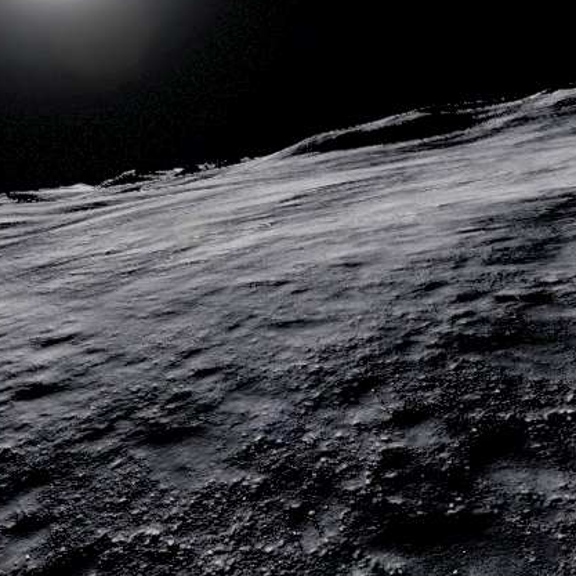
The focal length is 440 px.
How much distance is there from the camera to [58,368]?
10410 millimetres

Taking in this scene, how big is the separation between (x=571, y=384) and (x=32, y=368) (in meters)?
11.4

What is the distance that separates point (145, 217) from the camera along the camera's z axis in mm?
39698

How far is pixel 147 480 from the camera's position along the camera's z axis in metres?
6.34

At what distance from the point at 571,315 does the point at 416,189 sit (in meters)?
18.5

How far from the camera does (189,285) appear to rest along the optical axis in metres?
14.9

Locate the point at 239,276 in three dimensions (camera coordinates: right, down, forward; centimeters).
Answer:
(-166, -34, 1464)

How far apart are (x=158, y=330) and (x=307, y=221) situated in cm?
1197

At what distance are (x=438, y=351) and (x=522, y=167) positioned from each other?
23920 millimetres

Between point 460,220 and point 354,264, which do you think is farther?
point 460,220

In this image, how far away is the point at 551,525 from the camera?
5.05 metres

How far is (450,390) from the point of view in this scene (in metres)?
7.33

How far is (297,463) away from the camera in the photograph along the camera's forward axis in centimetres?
630

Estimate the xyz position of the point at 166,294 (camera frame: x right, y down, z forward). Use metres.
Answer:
(-4.08, 0.25, 14.32)

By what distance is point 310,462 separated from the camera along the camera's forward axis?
630cm

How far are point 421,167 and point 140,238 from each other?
24.9 metres

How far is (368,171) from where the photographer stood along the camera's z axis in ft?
151

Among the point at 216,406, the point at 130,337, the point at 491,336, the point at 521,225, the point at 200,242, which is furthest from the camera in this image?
the point at 200,242

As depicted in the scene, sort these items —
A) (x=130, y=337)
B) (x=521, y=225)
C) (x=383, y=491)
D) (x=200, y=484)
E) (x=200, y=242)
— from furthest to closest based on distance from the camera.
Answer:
(x=200, y=242) > (x=521, y=225) > (x=130, y=337) > (x=200, y=484) > (x=383, y=491)

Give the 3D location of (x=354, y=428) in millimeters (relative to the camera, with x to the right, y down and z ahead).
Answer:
(974, 2160, 6814)

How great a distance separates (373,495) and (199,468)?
2.53m

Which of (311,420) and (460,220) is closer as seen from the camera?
(311,420)

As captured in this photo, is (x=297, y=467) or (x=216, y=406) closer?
(x=297, y=467)
